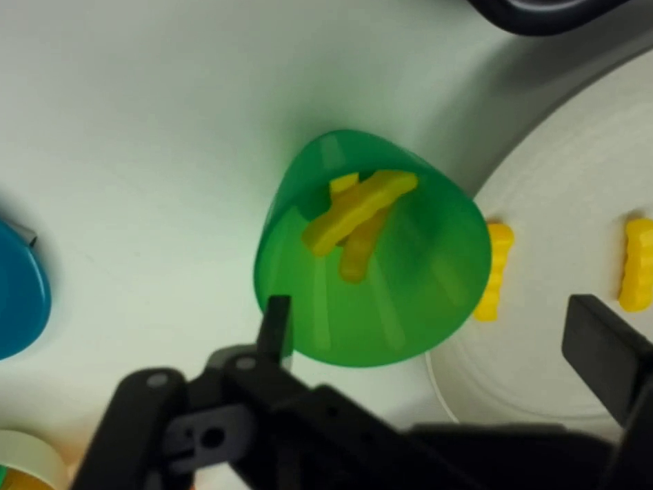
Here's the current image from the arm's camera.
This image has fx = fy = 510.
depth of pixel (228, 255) About 24.2 centimetres.
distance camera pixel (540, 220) About 24.3 centimetres.
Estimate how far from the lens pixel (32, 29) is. About 18.7 centimetres.
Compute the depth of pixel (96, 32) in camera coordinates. About 19.0 centimetres.
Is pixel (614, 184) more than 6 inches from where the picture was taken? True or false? True.
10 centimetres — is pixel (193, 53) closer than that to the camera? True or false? False.
